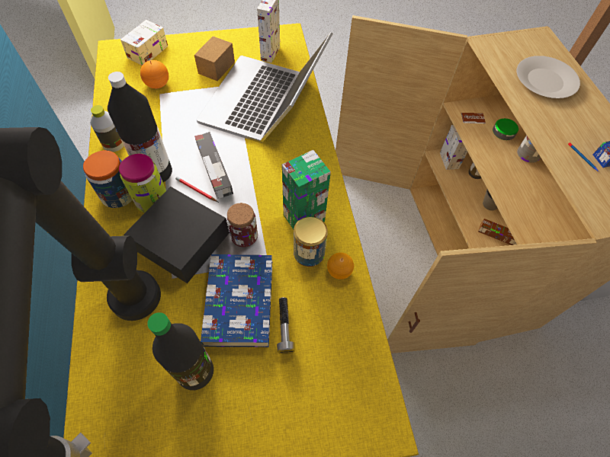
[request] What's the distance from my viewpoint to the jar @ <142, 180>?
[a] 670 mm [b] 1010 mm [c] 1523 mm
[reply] b
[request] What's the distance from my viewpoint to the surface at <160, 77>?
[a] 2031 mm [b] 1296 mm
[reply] b
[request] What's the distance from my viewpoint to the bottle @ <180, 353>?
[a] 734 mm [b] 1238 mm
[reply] a
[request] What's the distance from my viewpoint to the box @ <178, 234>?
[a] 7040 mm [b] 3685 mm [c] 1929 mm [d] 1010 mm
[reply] d
